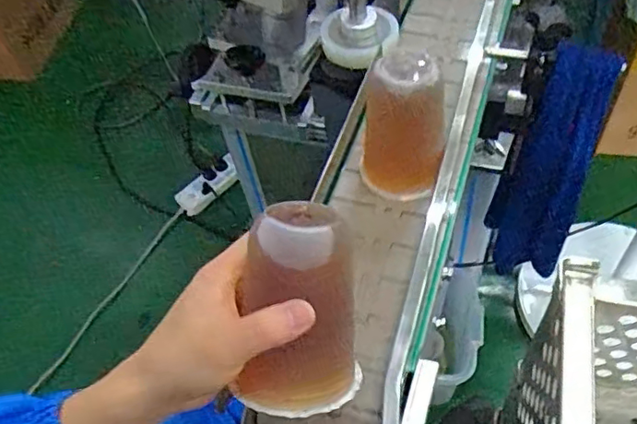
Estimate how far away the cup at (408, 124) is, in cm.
52.4
